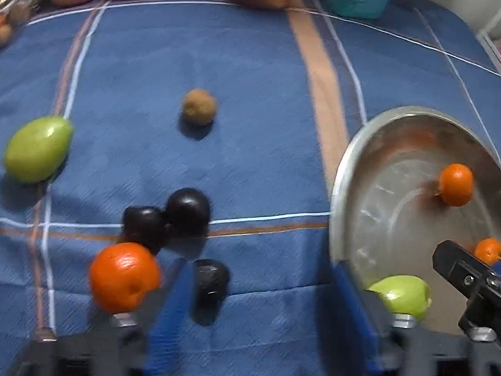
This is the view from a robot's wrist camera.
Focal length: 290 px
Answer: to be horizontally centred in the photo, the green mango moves right.
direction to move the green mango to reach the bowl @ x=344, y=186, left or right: right
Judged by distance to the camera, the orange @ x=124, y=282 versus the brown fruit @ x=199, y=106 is closer.
